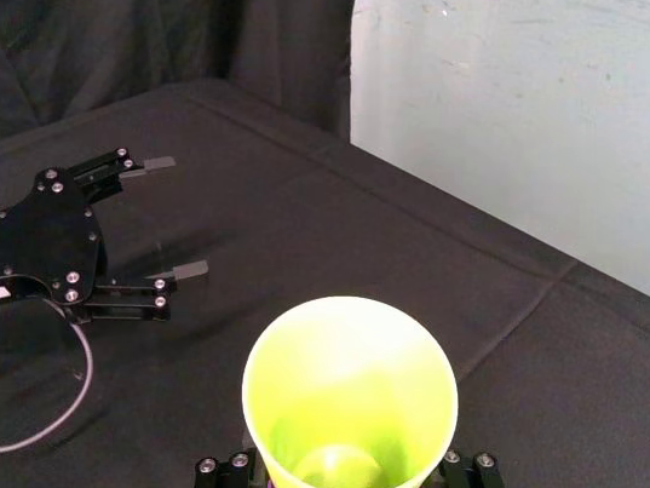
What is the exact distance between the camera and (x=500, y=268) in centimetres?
39.9

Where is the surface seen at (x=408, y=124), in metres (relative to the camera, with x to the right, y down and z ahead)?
(0.147, -0.211, 0.861)

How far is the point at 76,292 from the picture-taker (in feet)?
0.759

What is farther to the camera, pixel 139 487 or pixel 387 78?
pixel 387 78

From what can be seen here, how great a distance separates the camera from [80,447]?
0.929 feet

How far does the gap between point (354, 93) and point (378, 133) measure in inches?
3.57

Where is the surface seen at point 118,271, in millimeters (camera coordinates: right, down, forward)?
(-179, 24, 404)

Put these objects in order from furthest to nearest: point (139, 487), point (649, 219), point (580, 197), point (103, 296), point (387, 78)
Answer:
point (387, 78), point (580, 197), point (649, 219), point (139, 487), point (103, 296)

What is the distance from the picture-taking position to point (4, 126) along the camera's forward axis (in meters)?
0.607

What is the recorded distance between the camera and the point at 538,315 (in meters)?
0.359

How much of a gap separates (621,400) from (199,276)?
27.6 centimetres

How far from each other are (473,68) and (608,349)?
500 millimetres

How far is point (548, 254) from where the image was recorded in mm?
409

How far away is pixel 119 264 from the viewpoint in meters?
0.411

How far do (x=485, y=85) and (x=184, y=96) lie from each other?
0.433 m

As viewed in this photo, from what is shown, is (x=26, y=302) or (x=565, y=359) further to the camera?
(x=26, y=302)

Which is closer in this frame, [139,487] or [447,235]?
[139,487]

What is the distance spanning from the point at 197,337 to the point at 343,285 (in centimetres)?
12.2

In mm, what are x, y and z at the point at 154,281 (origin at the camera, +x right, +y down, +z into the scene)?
(-89, 20, 246)

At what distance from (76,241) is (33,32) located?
0.478 meters

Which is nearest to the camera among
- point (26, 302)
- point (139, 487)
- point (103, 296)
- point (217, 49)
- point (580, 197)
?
point (103, 296)

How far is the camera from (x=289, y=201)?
1.571 ft

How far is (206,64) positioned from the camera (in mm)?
742
